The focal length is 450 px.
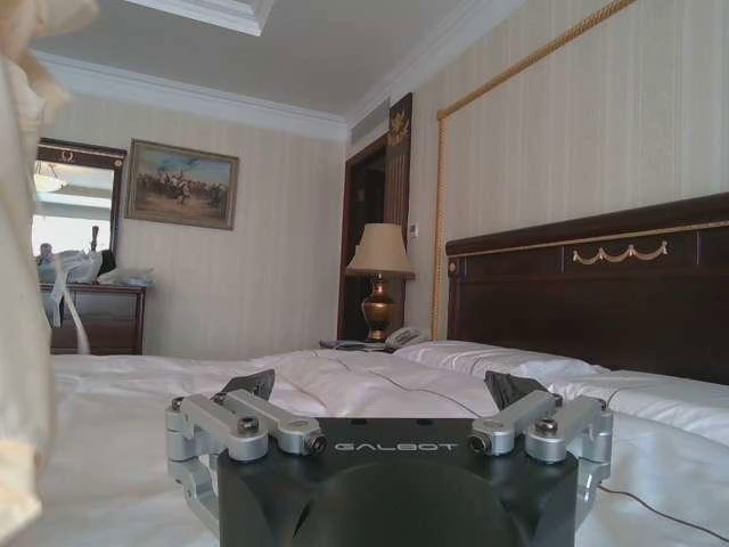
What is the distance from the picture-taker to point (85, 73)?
3290 mm

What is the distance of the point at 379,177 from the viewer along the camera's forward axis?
4.070 metres

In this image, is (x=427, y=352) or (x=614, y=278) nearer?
(x=614, y=278)

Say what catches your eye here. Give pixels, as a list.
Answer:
- clothes (24, 286)

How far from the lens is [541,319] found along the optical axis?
5.902 ft

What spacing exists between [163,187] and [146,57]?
927 mm

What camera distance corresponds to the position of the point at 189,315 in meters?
3.545

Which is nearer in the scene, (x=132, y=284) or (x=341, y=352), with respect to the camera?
(x=341, y=352)

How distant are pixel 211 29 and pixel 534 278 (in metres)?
2.465

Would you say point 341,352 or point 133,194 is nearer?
point 341,352

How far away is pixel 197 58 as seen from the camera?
314.6cm

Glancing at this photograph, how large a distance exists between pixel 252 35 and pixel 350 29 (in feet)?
2.093

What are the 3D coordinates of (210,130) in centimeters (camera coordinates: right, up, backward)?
(-122.6, 121.1, -364.8)

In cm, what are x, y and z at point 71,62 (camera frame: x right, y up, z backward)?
(-211.0, 158.1, -323.0)

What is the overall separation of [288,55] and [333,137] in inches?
42.93

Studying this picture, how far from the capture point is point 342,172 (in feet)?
13.483

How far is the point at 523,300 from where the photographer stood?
189.7 cm

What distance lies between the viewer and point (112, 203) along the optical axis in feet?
10.847
